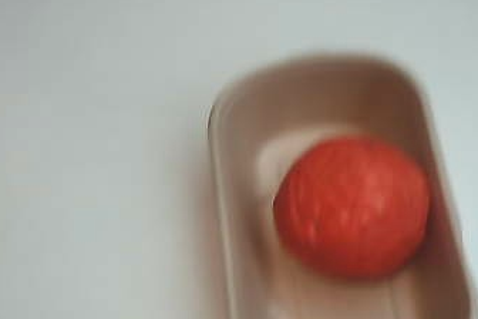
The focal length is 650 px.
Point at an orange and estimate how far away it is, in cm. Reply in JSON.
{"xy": [352, 200], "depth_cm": 28.4}
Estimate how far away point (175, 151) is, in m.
0.391
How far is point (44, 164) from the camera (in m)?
0.397
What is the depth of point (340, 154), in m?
0.294
